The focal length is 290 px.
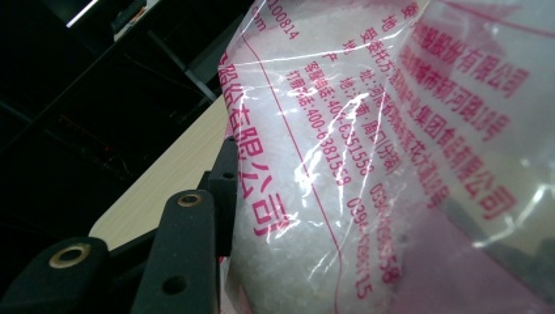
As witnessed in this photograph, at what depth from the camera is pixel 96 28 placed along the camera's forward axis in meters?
1.233

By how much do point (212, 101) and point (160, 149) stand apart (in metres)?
0.456

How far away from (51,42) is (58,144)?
0.412m

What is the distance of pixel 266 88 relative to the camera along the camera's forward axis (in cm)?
10.6

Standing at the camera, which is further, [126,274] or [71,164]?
[71,164]

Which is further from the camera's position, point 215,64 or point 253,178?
point 215,64

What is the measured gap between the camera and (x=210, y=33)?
1.616 metres

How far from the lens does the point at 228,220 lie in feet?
0.263

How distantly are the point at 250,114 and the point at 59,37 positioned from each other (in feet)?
4.730

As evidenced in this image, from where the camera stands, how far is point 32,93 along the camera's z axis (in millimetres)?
1156

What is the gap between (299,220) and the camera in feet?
0.278

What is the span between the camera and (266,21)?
0.113 meters

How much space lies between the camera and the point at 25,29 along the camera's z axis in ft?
3.578

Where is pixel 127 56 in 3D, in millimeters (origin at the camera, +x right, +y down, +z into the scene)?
(-776, -520, 1462)

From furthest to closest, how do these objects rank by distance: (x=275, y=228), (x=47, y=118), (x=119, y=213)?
(x=47, y=118) → (x=119, y=213) → (x=275, y=228)

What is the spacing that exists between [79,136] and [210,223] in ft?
6.208

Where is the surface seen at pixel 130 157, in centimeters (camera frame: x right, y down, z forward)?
(-94.0, 0.3, 180.9)
